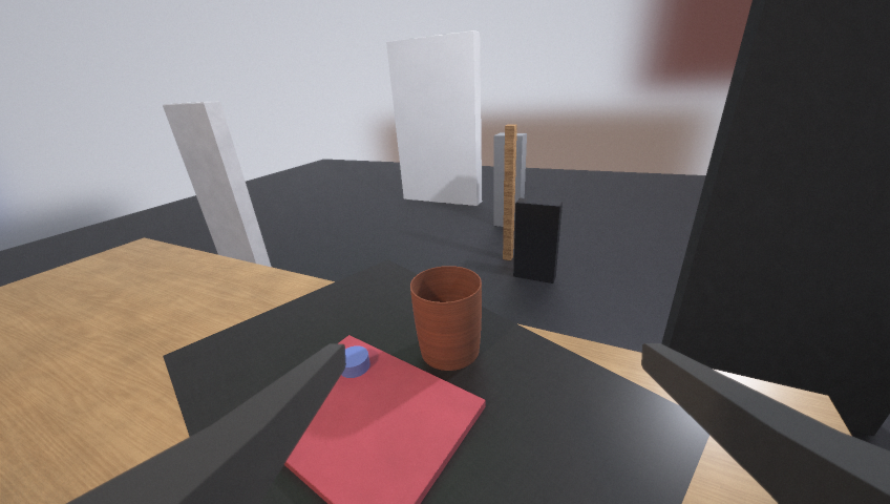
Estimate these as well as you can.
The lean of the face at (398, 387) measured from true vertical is 90°.
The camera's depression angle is 26°.
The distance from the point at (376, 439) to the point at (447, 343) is 11.1 centimeters.
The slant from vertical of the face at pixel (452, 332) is 2°.
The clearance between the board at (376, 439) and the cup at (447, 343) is 1.5 centimeters.
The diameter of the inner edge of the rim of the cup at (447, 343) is 7.4 centimeters.
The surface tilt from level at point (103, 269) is 0°.
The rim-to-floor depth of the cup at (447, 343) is 8.8 centimeters.
